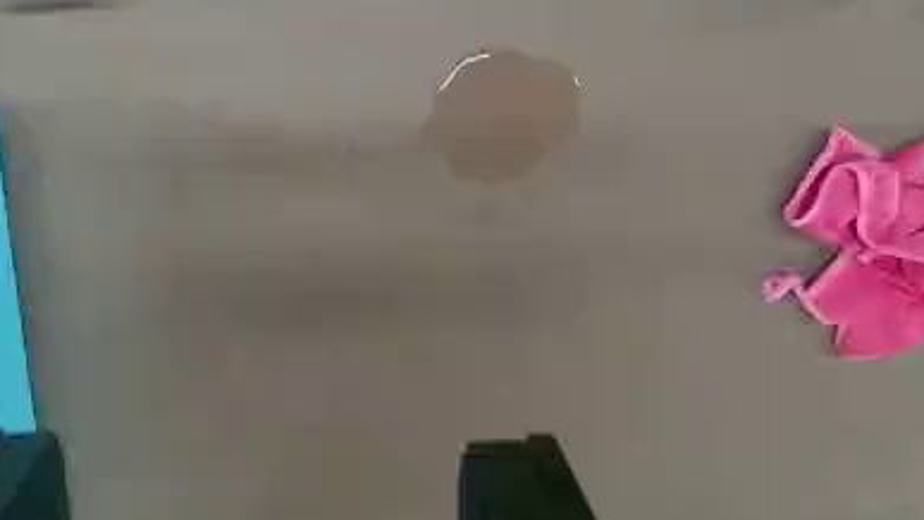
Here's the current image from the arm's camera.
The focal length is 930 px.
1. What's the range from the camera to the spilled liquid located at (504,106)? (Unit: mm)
Maybe 562mm.
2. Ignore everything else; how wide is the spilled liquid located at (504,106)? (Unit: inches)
Just about 3.4in.
